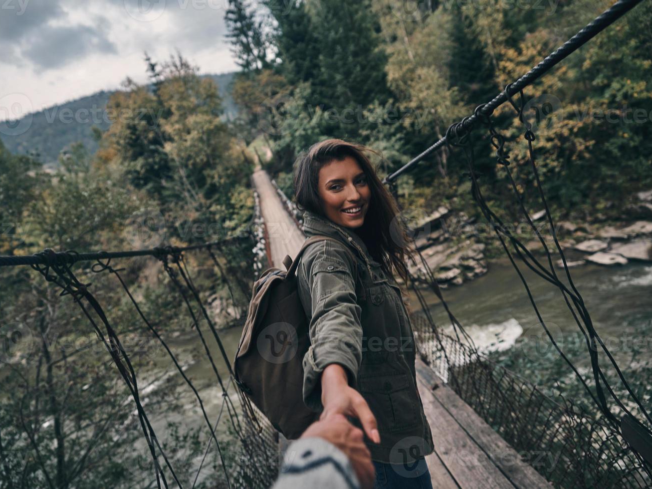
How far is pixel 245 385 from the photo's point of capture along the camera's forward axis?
98cm

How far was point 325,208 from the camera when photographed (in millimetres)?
1119

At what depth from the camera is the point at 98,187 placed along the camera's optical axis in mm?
10293

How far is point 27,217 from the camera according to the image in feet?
31.6

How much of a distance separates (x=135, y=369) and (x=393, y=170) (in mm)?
10690

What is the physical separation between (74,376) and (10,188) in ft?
25.4

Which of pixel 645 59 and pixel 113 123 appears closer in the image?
pixel 645 59

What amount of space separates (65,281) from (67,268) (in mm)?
59

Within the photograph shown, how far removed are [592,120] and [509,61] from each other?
11.1 ft

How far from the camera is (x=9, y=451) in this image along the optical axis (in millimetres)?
4918

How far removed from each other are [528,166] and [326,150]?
14.9 metres

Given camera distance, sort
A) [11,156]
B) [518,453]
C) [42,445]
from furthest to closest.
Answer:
[11,156], [42,445], [518,453]

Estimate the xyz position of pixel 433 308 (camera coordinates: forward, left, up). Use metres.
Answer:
(9.83, -2.85, -1.69)

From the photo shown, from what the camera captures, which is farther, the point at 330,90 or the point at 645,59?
the point at 330,90

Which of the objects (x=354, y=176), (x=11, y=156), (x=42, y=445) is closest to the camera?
(x=354, y=176)

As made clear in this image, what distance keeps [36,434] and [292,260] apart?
298 inches

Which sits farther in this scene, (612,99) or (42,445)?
(612,99)

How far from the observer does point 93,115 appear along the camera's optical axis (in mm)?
12215

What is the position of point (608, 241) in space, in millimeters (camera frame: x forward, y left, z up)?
(10195, -7635, 88)

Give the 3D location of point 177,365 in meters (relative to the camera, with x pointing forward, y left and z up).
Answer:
(1.68, 0.69, -0.56)

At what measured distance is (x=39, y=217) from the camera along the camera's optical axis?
29.3ft

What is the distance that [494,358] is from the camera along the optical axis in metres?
5.30

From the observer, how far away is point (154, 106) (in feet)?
58.4
